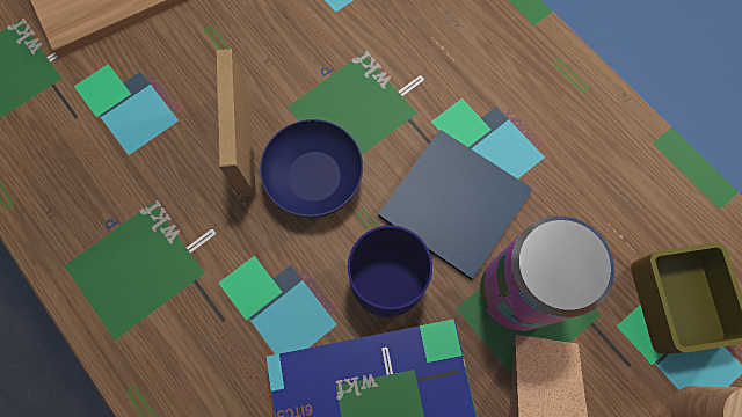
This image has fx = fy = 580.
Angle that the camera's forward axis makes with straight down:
16 degrees
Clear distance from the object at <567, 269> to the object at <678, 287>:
6 centimeters
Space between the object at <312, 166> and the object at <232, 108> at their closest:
1 centimeter
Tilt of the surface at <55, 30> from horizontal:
0 degrees
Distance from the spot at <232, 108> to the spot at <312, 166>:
9 centimeters
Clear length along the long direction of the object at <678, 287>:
7 centimeters
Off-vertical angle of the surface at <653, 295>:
0 degrees
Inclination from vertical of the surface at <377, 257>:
90 degrees
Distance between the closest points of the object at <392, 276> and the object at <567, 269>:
4 centimeters
